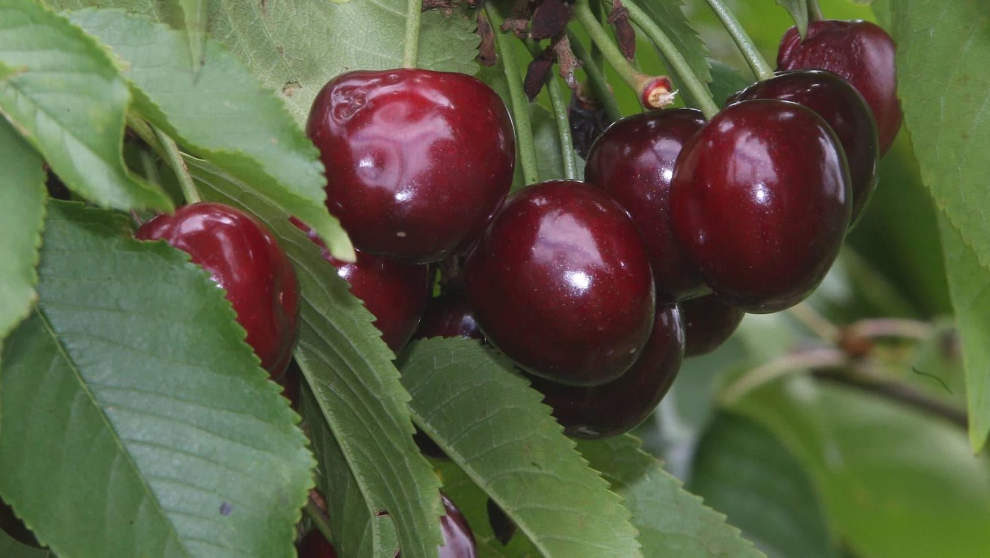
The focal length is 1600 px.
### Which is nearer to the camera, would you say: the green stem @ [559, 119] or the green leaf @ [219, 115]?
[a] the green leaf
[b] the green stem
[a] the green leaf

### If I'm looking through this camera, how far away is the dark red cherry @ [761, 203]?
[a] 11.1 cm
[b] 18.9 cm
[b] 18.9 cm

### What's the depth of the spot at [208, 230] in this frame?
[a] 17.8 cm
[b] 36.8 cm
[a] 17.8 cm

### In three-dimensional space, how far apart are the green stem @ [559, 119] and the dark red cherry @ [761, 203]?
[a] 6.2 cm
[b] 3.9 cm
[b] 3.9 cm

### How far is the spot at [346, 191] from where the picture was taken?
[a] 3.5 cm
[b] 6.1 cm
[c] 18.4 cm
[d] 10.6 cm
[c] 18.4 cm

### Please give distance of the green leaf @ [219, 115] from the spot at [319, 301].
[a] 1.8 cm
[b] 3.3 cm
[b] 3.3 cm

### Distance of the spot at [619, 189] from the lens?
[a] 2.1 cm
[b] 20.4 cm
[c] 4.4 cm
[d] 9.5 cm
[b] 20.4 cm

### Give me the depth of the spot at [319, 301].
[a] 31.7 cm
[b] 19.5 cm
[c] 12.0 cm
[b] 19.5 cm

